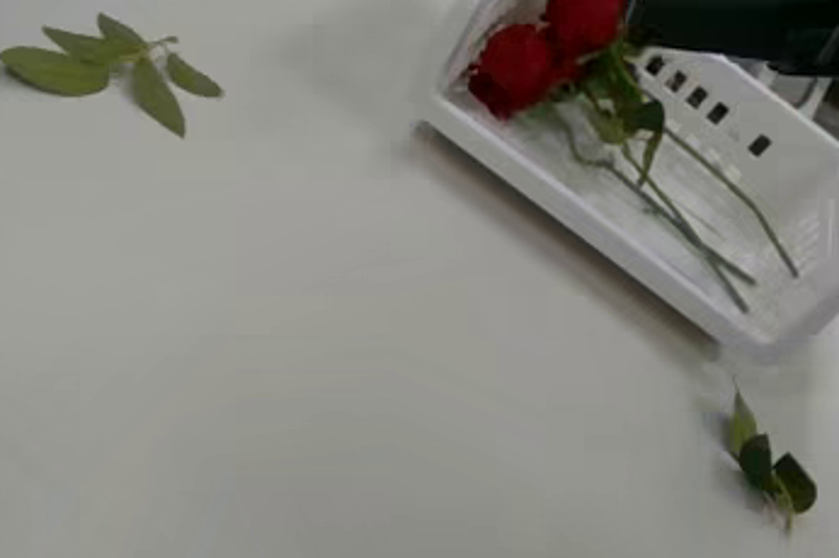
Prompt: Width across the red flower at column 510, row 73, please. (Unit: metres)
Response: Roughly 0.077 metres.

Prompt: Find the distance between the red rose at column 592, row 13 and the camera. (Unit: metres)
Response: 0.779 metres or so.

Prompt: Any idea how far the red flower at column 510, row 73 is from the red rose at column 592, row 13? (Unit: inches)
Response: About 3.2 inches apart.

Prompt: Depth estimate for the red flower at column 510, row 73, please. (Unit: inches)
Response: The camera is 31.0 inches from the red flower at column 510, row 73.

